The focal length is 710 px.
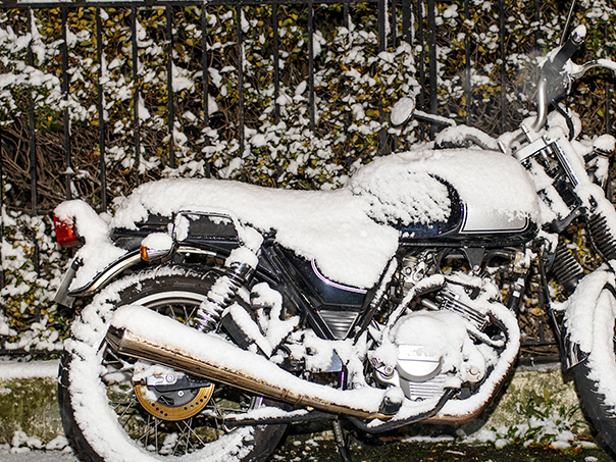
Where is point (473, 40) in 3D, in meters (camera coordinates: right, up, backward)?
(0.91, 1.04, -3.87)

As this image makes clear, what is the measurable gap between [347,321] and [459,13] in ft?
6.61

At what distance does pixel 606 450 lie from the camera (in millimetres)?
3396

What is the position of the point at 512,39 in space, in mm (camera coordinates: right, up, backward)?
(1120, 1050, -3856)

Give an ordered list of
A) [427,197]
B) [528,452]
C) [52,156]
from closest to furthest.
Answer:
[427,197] → [528,452] → [52,156]

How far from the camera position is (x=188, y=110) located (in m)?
4.10

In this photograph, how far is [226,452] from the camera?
275 cm

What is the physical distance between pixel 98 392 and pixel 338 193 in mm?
1167

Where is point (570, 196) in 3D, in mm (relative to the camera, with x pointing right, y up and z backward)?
(1104, 147, -2930)

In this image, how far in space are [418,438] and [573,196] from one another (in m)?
1.48

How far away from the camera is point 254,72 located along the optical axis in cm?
395

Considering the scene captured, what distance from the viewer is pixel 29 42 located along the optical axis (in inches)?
153

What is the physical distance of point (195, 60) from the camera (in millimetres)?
4181

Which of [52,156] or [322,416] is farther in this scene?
[52,156]

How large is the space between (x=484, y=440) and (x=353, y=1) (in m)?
2.37

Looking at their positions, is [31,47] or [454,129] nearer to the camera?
[454,129]

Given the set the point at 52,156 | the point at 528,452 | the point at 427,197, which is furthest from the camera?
the point at 52,156

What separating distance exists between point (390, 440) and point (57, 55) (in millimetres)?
2664

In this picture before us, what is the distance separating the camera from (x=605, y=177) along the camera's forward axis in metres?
3.01

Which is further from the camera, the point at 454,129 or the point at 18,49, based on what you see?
the point at 18,49

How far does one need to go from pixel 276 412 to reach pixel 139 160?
67.8 inches

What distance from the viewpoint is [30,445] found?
12.1 feet

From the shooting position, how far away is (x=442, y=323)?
2662mm
